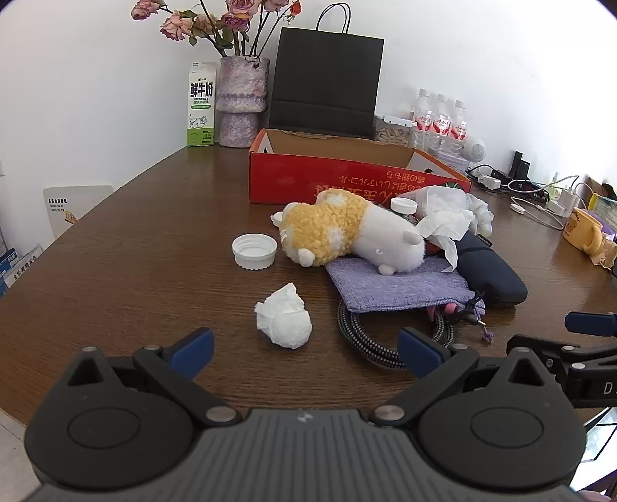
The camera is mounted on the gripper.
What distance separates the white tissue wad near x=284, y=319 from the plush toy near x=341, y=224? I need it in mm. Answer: approx 110 millimeters
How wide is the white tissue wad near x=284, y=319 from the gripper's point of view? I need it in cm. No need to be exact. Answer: About 3 centimeters.
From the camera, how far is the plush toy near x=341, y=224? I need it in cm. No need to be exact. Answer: Close to 25 centimeters.
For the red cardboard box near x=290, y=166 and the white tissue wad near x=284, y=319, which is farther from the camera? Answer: The farther one is the red cardboard box.
